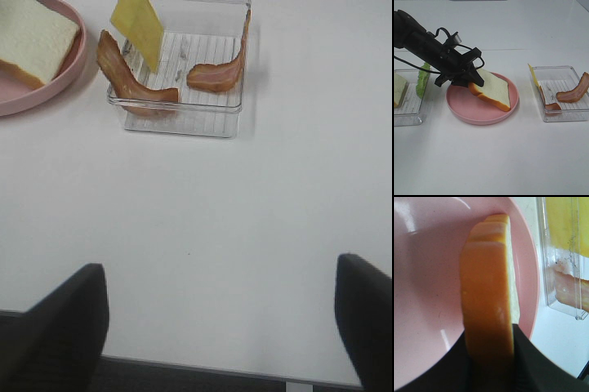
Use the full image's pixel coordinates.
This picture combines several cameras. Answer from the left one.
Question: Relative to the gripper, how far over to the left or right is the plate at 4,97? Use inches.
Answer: Approximately 8.8 inches to the left.

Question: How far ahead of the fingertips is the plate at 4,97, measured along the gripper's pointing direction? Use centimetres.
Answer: 35.6 centimetres along the approach axis.

